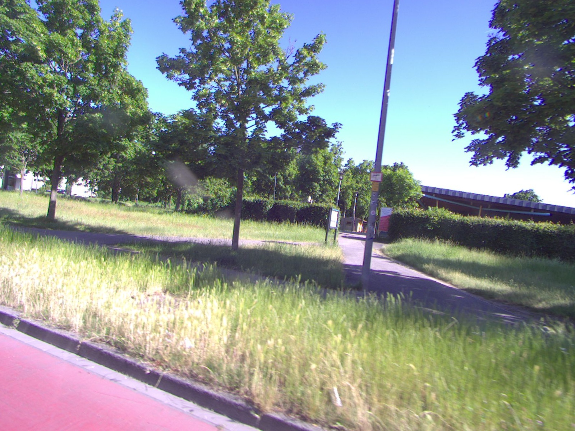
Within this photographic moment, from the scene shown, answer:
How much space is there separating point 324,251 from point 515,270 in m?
8.60

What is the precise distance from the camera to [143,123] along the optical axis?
30.5 ft

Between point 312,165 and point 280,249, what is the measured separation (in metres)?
16.4

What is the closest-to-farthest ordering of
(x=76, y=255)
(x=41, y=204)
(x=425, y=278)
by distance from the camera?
(x=76, y=255), (x=425, y=278), (x=41, y=204)

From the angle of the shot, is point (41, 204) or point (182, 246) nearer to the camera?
point (182, 246)

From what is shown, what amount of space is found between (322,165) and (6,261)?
2396cm

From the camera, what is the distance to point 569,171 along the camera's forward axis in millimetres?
8741

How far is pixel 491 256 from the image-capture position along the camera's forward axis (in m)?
20.2

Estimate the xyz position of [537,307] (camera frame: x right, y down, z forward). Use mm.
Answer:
(5594, 2005, 8271)

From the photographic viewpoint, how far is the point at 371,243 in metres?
7.79

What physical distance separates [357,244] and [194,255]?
13666mm

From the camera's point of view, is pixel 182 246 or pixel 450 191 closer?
pixel 182 246

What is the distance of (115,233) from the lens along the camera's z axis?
43.9 ft

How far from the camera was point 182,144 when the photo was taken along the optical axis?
353 inches

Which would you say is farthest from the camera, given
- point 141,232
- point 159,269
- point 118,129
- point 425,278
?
point 118,129

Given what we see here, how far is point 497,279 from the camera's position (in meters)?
12.6

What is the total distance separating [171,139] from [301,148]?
3608mm

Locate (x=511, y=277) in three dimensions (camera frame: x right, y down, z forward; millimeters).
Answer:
(7897, 2135, 13038)

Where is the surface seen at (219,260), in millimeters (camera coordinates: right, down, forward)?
(-1765, 1111, 8989)

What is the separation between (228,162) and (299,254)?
4.72 meters

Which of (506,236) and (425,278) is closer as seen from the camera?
(425,278)

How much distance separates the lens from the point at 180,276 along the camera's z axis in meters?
6.17

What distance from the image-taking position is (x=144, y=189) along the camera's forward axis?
40.5 m
